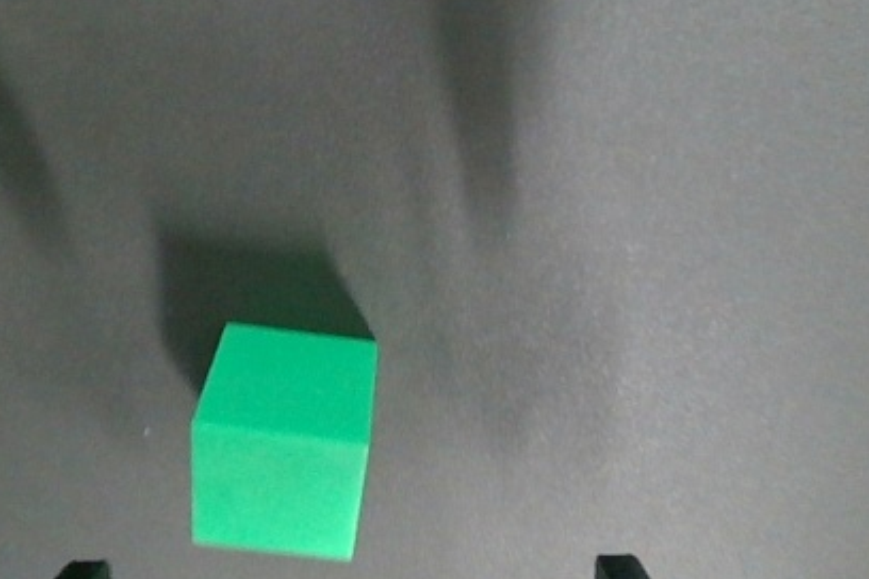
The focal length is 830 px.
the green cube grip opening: 34 millimetres
